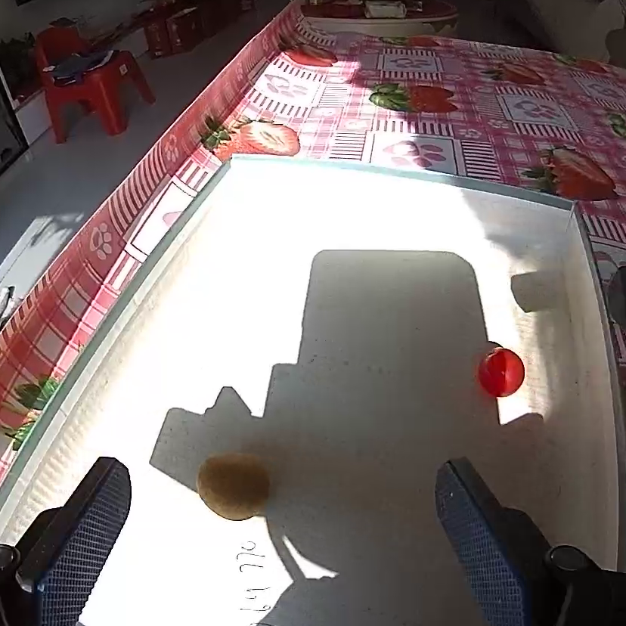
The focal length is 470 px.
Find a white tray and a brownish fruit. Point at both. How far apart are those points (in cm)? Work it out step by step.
White tray: pixel (317, 314), depth: about 21.8 cm
Brownish fruit: pixel (233, 481), depth: about 14.9 cm
Offset in the image plane: about 6.7 cm
Depth offset = 21.8 - 14.9 = 6.9 cm
Total distance = sqrt(offset in the image plane^2 + depth offset^2) = sqrt(6.7^2 + 6.9^2) = 9.6 cm
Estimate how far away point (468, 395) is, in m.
0.182
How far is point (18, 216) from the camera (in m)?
1.436
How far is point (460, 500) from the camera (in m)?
0.093
